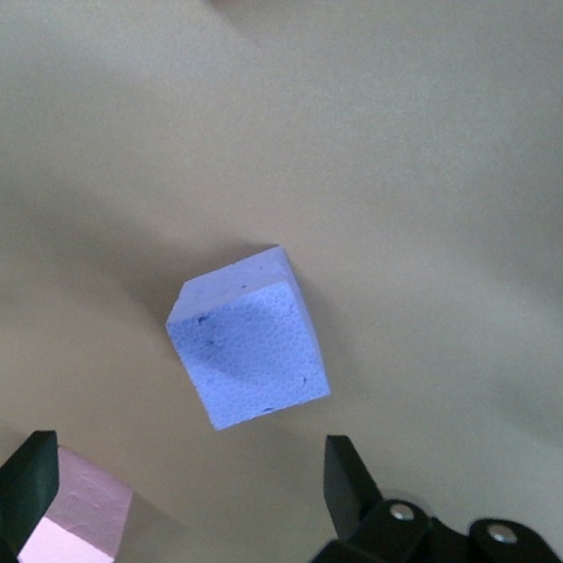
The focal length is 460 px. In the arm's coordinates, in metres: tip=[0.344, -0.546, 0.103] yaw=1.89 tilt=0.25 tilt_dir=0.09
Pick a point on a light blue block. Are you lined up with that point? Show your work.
Light blue block: pixel (242, 333)
Spot straight below the gripper: (203, 387)
Error right in the picture: about 0.017 m
Error up in the picture: about 0.027 m
Picture right, in the arm's axes = (cos(yaw), sin(yaw)) = (cos(1.89), sin(1.89)) = (-0.314, 0.949)
Picture up, in the arm's axes = (-sin(yaw), cos(yaw)) = (-0.949, -0.314)
Move = error right * picture right + error up * picture up = 0.017 * (-0.314, 0.949) + 0.027 * (-0.949, -0.314) = (-0.031, 0.008) m
Goal = tip + move = (0.344, -0.546) + (-0.031, 0.008) = (0.313, -0.538) m
Length of the move = sqrt((-0.031)^2 + 0.008^2) = 0.032 m
Lined up (within 0.02 m)? 0.032 >= 0.02, so no
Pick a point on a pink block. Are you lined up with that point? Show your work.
Pink block: pixel (80, 528)
Spot straight below the gripper: (203, 387)
Error right in the picture: about -0.076 m
Error up in the picture: about -0.101 m
Picture right, in the arm's axes = (cos(yaw), sin(yaw)) = (cos(1.89), sin(1.89)) = (-0.314, 0.949)
Picture up, in the arm's axes = (-sin(yaw), cos(yaw)) = (-0.949, -0.314)
Move = error right * picture right + error up * picture up = -0.076 * (-0.314, 0.949) + (-0.101) * (-0.949, -0.314) = (0.120, -0.040) m
Goal = tip + move = (0.344, -0.546) + (0.120, -0.040) = (0.464, -0.586) m
Length of the move = sqrt(0.120^2 + (-0.040)^2) = 0.126 m
Lined up (within 0.02 m)? 0.126 >= 0.02, so no
